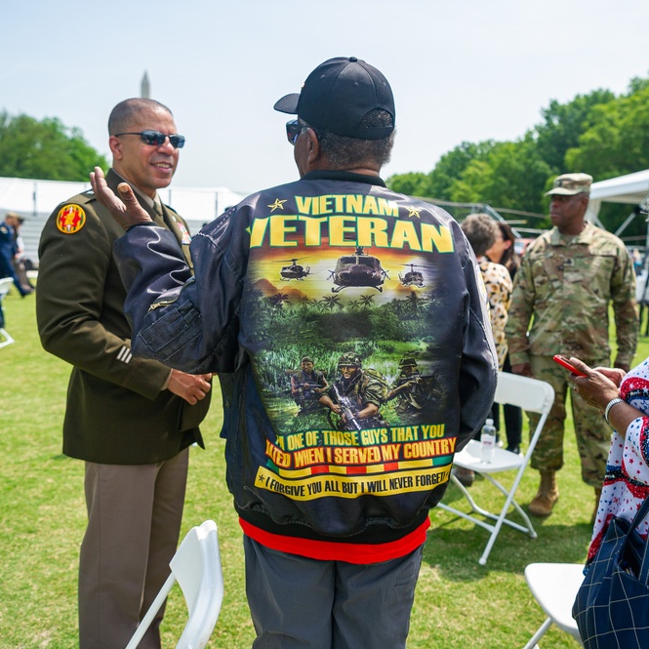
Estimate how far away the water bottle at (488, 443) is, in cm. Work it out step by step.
Edges: (489, 418), (487, 463)
Real size ≈ 30.6 cm
Size in pixels = sqrt((489 - 487)^2 + (463 - 418)^2) = 45 px
Focal length ≈ 610 px
Distance from the camera = focal length * real size / size in pixels = 610 * 30.6 / 45 = 414.8 cm
